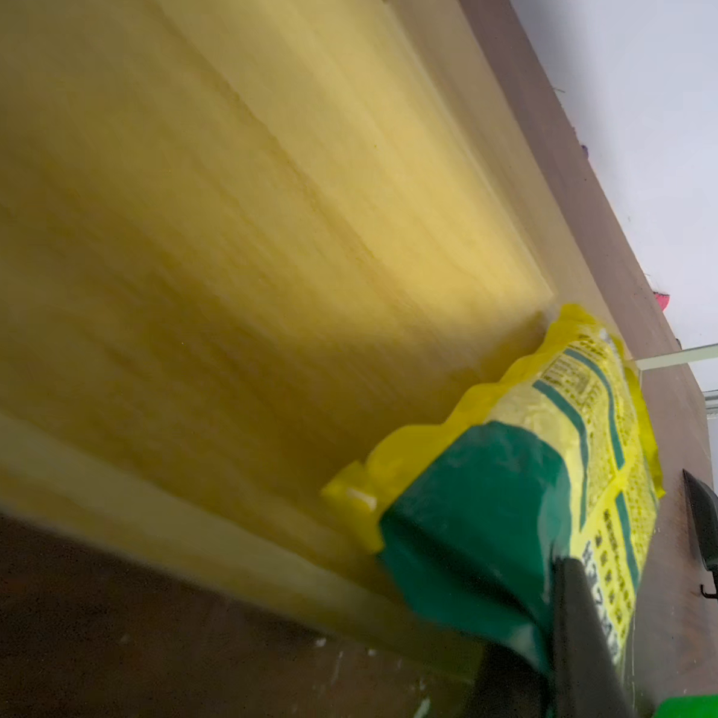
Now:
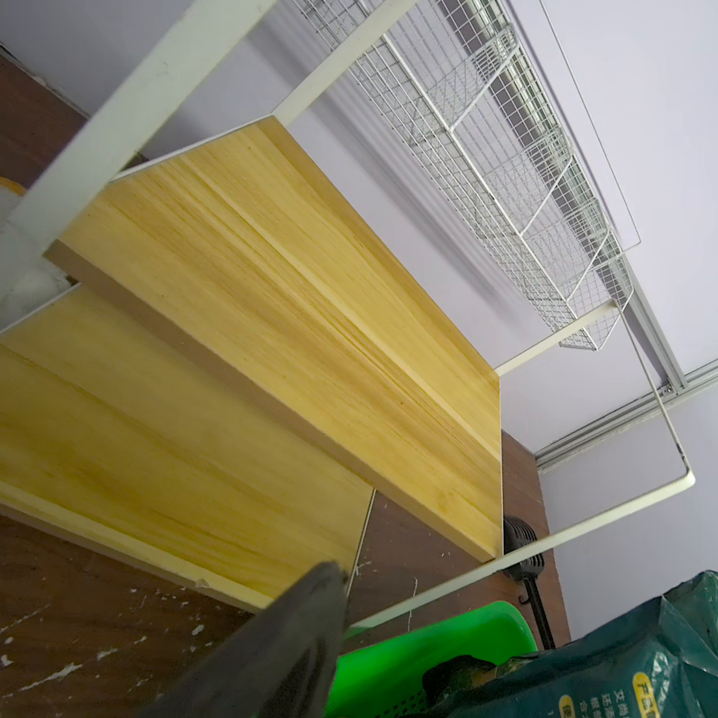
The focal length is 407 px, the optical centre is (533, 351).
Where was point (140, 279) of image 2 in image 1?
out of view
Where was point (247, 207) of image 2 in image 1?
out of view
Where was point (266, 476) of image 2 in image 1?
hidden
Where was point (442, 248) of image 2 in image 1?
out of view
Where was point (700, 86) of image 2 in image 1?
out of view
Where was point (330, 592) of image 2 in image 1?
on the gripper
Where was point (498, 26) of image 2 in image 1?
out of view
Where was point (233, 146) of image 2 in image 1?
out of view
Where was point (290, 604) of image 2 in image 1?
on the gripper
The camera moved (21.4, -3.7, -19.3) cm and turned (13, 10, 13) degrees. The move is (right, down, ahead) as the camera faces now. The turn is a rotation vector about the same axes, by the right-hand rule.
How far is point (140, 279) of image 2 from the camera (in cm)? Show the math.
Match in image 1: out of view, so can't triangulate
Depth by eye ≈ 16.1 cm
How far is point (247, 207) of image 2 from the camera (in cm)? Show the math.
Match in image 1: out of view, so can't triangulate
Depth by eye ≈ 23.0 cm
